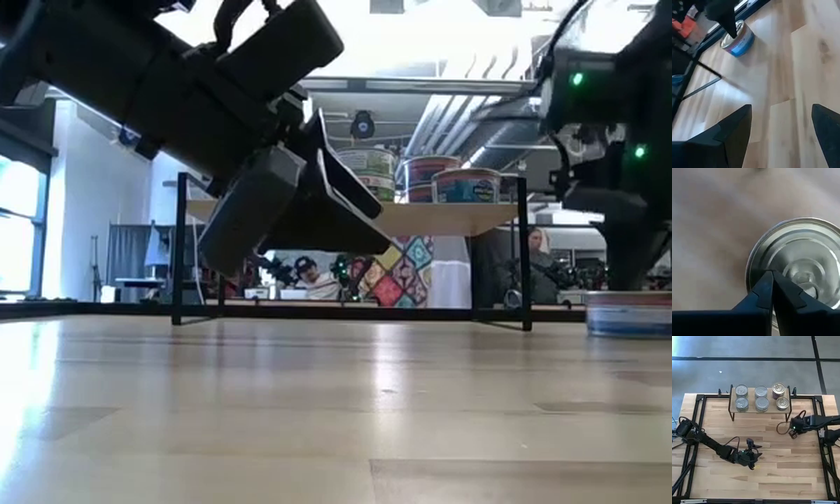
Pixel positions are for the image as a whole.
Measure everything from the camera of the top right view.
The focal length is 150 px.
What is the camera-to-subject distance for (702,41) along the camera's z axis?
0.659 meters

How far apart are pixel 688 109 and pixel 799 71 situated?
0.346 meters

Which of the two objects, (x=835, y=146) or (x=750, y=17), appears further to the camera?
(x=750, y=17)

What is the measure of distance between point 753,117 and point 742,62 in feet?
0.535

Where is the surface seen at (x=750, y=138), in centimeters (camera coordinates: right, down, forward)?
(-0.8, 8.1, 22.3)

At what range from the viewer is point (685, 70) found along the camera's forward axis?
1.911 feet

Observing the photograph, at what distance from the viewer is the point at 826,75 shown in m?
0.187

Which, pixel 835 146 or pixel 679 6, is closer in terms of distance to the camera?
pixel 835 146

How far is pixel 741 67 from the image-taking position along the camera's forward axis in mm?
353

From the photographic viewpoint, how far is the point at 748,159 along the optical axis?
0.207 metres

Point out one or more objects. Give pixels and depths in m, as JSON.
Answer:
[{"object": "blue label", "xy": [740, 41], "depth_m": 0.360}]

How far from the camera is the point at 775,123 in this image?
0.670ft

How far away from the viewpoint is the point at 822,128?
0.282ft

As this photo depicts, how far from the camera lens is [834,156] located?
0.241 feet

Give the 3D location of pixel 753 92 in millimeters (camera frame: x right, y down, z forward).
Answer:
(-4, 15, 274)

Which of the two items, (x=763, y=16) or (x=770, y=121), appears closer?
(x=770, y=121)

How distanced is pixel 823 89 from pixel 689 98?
0.412 metres
